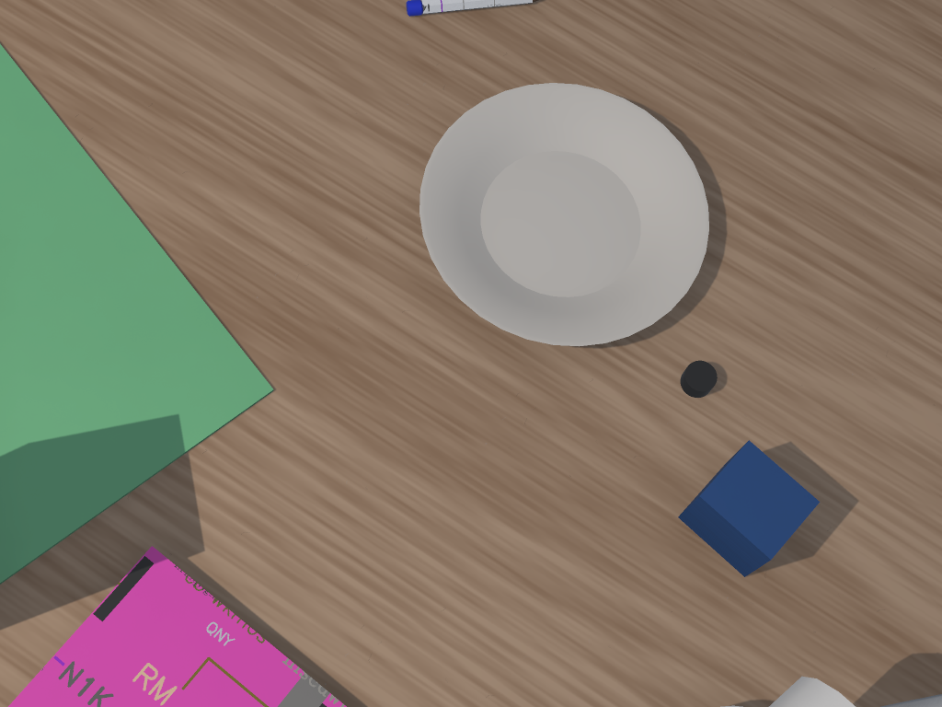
The estimated depth of the block seen at x=749, y=509 from the camera is 0.678 m.
Looking through the camera, the spot at pixel x=867, y=217 is about 0.801 m away.
Comparing how far the spot at pixel x=141, y=648 and the spot at pixel x=549, y=226 are from the camera, the farther is the spot at pixel x=549, y=226.
